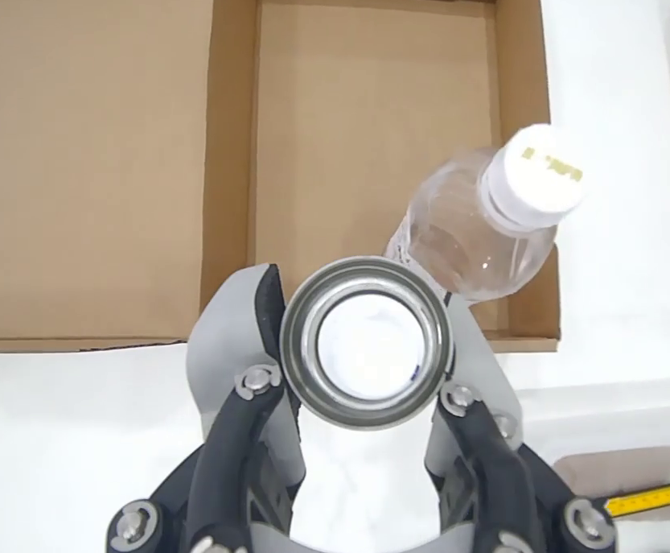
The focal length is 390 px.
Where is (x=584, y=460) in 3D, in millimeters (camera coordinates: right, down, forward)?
(192, 142, 265)

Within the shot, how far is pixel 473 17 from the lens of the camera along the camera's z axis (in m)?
0.325

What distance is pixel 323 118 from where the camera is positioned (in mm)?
313

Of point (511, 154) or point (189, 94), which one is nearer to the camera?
point (511, 154)

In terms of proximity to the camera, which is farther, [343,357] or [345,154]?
[345,154]

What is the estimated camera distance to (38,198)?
0.259 meters

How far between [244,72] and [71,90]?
11.4cm

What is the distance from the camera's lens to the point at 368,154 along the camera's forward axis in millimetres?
307

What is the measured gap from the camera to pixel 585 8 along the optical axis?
331mm

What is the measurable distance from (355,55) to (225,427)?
0.319 metres

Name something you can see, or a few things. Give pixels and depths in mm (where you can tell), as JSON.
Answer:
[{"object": "open brown cardboard box", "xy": [372, 77], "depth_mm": 317}, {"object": "shiny round metal ring", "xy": [365, 414]}, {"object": "clear plastic bottle", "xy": [483, 239]}, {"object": "wall", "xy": [531, 330]}]

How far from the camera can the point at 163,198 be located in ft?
0.792

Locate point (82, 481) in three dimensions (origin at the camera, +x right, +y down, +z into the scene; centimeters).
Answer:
(-18.2, 14.7, 27.5)

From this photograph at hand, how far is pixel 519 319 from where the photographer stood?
264 millimetres

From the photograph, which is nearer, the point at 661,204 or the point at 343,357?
the point at 343,357

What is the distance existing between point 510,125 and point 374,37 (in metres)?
0.133

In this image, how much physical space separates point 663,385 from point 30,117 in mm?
508

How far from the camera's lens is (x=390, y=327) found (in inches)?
4.03
